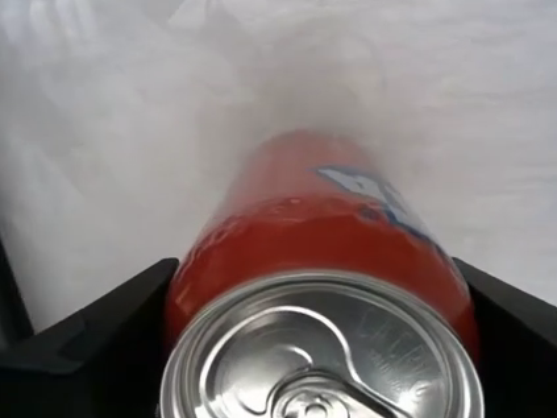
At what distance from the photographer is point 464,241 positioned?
0.634ft

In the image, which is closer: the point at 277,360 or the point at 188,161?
the point at 277,360

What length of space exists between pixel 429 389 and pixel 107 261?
18.1 cm

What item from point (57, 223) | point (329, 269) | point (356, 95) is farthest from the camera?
point (57, 223)

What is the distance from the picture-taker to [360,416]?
0.231 feet

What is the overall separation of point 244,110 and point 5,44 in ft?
0.357

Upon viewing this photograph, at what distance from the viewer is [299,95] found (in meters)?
0.177

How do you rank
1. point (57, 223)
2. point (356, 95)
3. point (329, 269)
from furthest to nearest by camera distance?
point (57, 223), point (356, 95), point (329, 269)

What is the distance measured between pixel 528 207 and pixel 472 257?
31 millimetres

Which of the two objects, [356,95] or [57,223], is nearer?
[356,95]

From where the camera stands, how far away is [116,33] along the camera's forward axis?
17.4 cm

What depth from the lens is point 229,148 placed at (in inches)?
7.32

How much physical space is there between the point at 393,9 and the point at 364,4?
0.037 feet

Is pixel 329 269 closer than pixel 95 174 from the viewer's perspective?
Yes

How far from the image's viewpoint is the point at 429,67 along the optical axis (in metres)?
0.170

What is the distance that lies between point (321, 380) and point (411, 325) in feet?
0.055

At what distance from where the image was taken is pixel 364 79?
174mm

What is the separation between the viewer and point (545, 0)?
0.160 meters

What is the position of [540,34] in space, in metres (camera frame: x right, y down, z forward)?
(0.099, -0.066, 0.164)

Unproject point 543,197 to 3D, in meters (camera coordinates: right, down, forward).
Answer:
(0.111, -0.005, 0.184)

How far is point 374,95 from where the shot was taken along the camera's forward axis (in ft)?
0.575

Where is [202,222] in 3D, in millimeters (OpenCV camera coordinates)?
(-36, 6, 200)

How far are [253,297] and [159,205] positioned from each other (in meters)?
0.142
